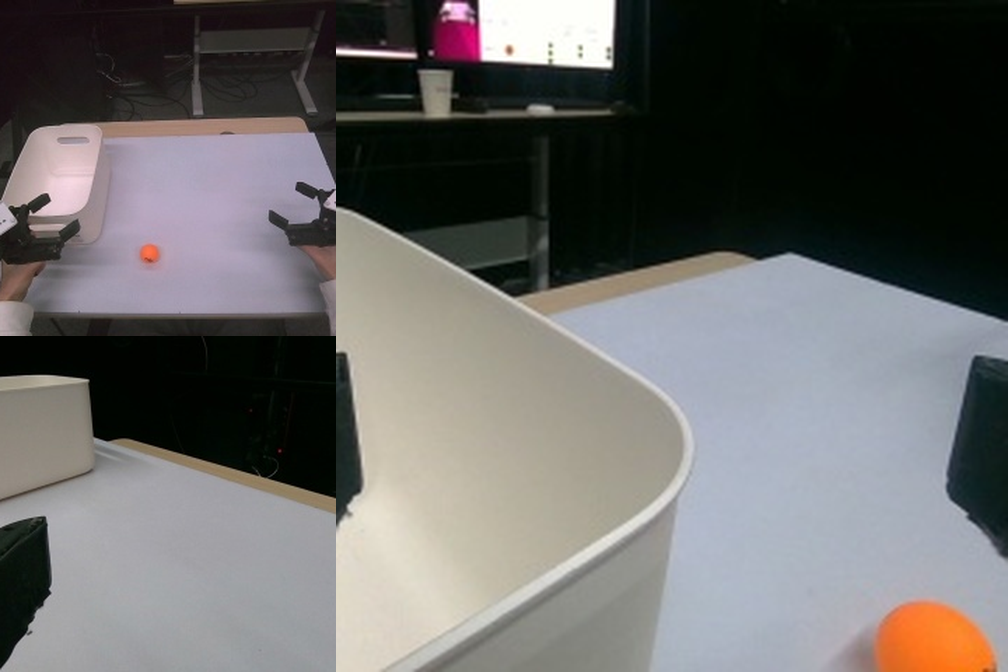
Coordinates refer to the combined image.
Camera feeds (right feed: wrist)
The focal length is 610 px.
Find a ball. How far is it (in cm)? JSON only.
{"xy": [933, 639], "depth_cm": 21.9}
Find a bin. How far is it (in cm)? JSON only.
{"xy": [622, 407], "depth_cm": 15.2}
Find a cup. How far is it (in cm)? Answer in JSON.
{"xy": [435, 90], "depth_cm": 139.1}
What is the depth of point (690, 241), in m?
1.637
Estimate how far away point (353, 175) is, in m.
1.754
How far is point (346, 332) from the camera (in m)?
0.295
